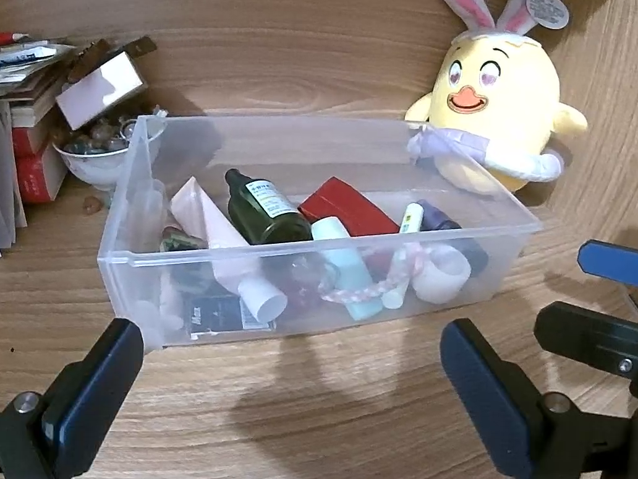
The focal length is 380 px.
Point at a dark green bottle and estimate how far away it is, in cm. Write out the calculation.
Position in the image: (263, 215)
Endpoints: (240, 232), (281, 193)
Size in pixels = √((281 - 240)² + (232 - 193)²) = 57 px
Real size ≈ 3.8 cm
Distance from the camera = focal length × real size / size in pixels = 380 × 3.8 / 57 = 25.3 cm
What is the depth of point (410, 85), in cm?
42.5
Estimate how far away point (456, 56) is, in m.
0.346
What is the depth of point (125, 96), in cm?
28.3
